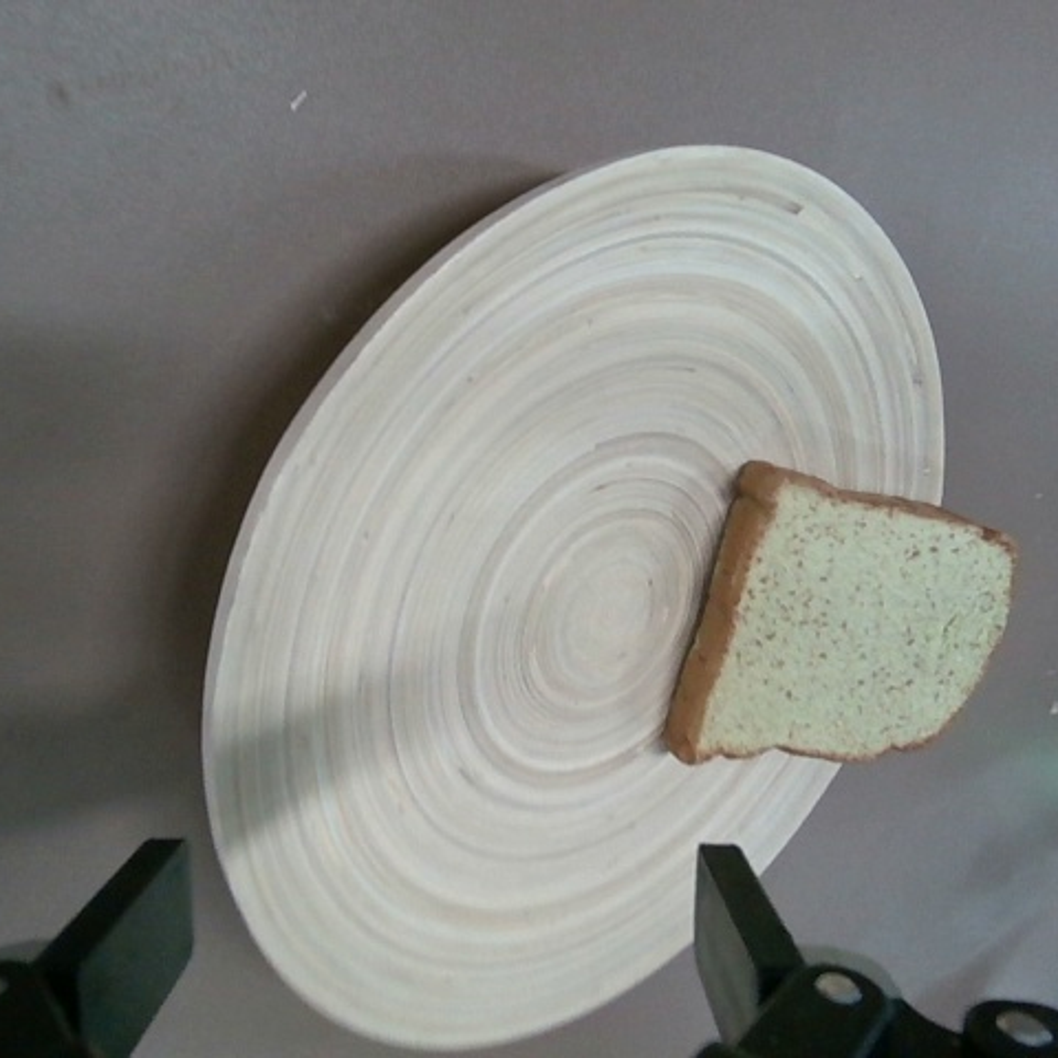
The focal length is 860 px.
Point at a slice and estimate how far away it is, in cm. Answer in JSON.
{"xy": [854, 618], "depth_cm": 32.5}
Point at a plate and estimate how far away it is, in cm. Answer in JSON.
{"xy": [457, 821], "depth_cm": 27.8}
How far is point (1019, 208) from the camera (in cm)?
38.5
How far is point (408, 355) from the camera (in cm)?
19.2
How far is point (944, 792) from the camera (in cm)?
55.8
